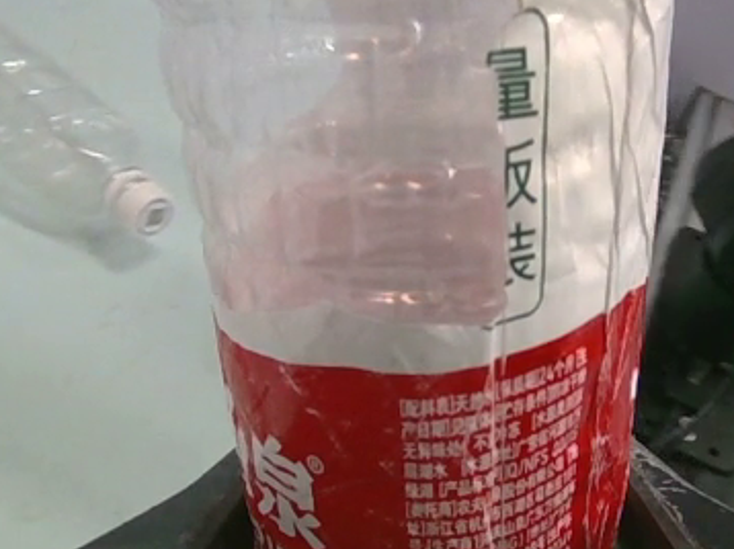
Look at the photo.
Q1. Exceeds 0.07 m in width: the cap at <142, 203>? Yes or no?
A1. no

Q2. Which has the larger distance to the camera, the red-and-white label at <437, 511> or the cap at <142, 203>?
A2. the cap

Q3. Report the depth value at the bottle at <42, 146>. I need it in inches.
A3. 19.4 in

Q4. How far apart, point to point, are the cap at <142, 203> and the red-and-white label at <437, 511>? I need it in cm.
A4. 39.5 cm

